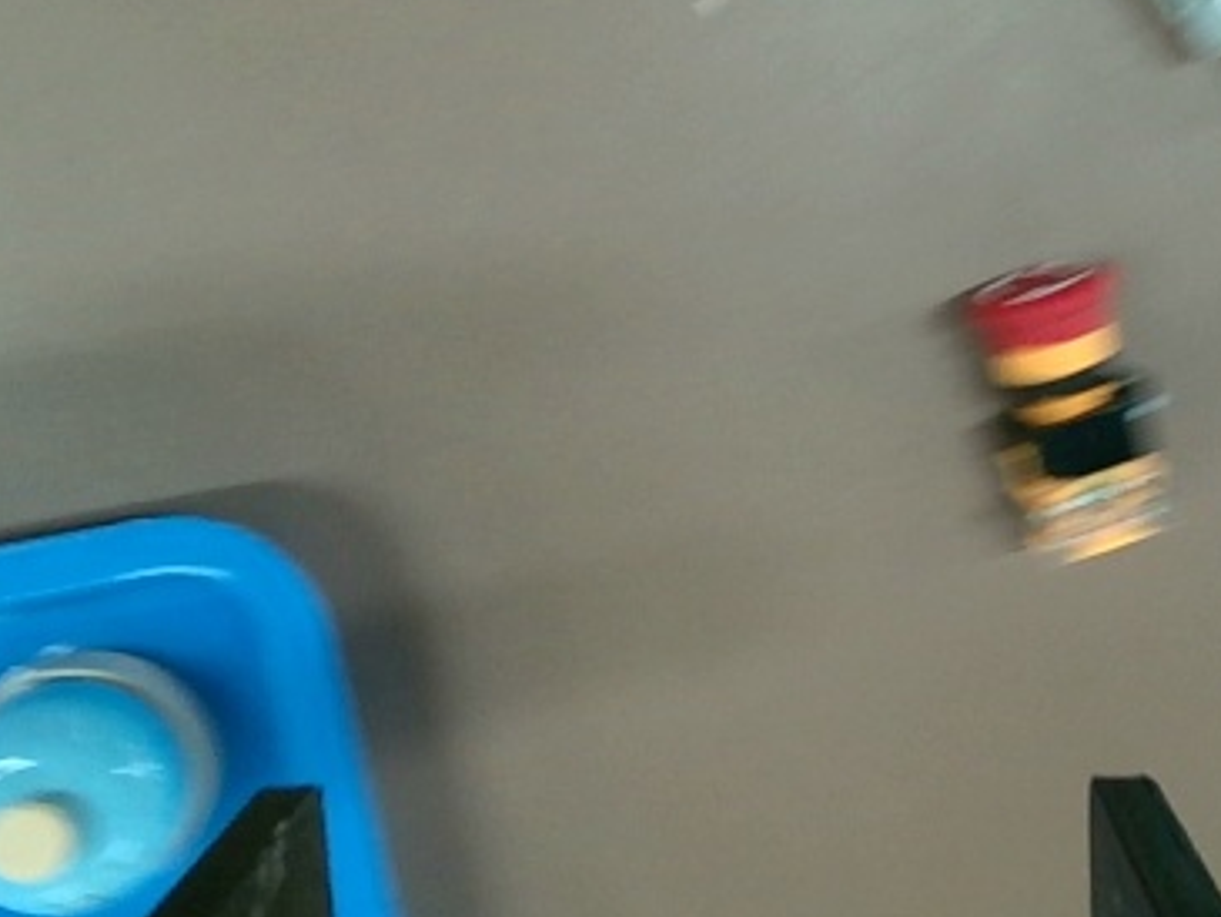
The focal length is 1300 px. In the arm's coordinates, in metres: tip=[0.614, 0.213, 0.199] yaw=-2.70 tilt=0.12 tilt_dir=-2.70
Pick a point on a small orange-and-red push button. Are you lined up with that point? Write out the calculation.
Small orange-and-red push button: at (1068, 409)
Going straight down, the gripper lands at: (662, 464)
Gap right in the image ≈ 0.109 m
Gap up in the image ≈ 0.016 m
Image right, in the arm's axes = (cos(yaw), sin(yaw)) = (cos(-2.70), sin(-2.70)) = (-0.904, -0.427)
Image up, in the arm's axes = (-sin(yaw), cos(yaw)) = (0.427, -0.904)
Move = gap right × image right + gap up × image up = 0.109 × (-0.904, -0.427) + 0.016 × (0.427, -0.904) = (-0.092, -0.061) m
New position = tip + move = (0.614, 0.213) + (-0.092, -0.061) = (0.522, 0.152) m
Length of the move = √((-0.092)² + (-0.061)²) = 0.110 m
Lined up (within 0.02 m)? 0.110 ≥ 0.02, so no
